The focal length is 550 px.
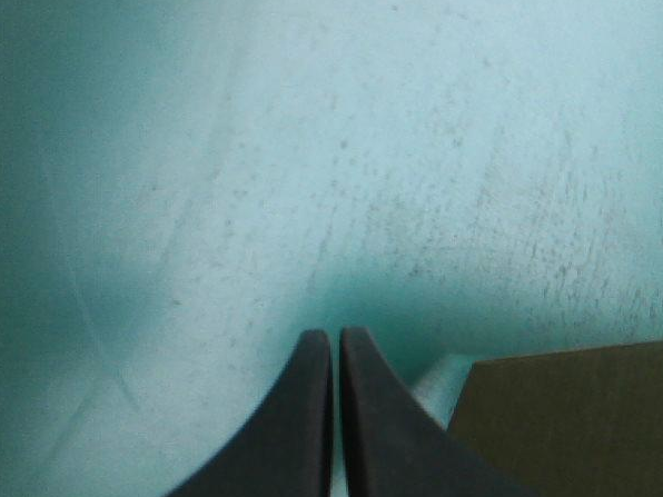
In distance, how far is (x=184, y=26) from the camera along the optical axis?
0.245m

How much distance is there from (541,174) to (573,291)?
0.079m

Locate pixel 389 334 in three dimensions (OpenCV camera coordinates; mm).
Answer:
(31, 45, 292)

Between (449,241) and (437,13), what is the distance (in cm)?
13.0

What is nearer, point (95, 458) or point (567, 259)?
point (95, 458)

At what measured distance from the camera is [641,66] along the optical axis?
391mm

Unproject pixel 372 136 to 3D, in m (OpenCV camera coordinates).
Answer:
(0.021, -0.060, 0.289)

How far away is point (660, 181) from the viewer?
1.302ft

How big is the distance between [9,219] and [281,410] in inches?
6.98

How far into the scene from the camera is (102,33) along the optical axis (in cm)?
23.0

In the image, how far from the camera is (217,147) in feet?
0.822

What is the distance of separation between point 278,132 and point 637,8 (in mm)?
299

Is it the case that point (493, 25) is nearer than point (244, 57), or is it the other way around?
point (244, 57)

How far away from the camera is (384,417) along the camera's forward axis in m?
0.082

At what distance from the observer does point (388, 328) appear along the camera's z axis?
291 millimetres

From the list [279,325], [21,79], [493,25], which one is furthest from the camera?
[493,25]

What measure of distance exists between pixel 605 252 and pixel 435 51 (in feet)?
0.590

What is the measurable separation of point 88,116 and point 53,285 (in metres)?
0.070

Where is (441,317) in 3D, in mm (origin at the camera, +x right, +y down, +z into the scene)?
(61, 38, 307)

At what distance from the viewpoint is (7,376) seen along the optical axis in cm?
21.2

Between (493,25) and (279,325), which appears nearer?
(279,325)

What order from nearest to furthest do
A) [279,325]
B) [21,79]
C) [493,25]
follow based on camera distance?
[21,79] → [279,325] → [493,25]

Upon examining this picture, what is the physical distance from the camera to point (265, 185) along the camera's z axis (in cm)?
26.0
